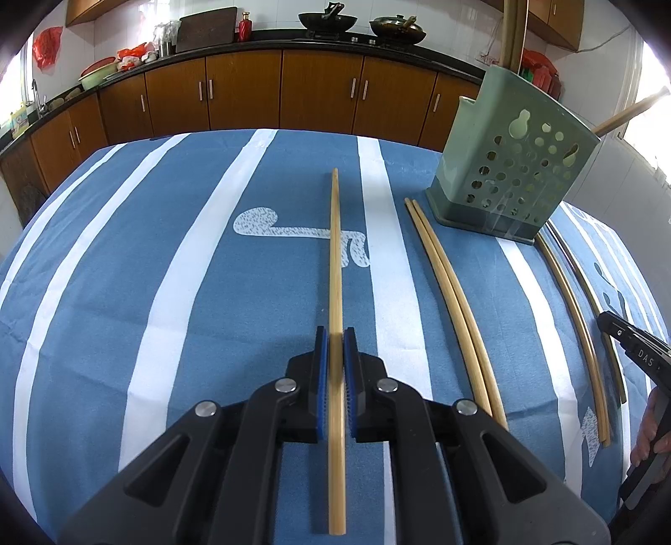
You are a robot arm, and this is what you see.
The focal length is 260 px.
The point at (214, 102) is at a depth of 99 centimetres.
The point at (473, 391) sits 12 centimetres from the camera.
The distance between the camera and the point at (387, 471) comes out to 9 centimetres.
From the lens, the point at (209, 266) is about 15 centimetres away.
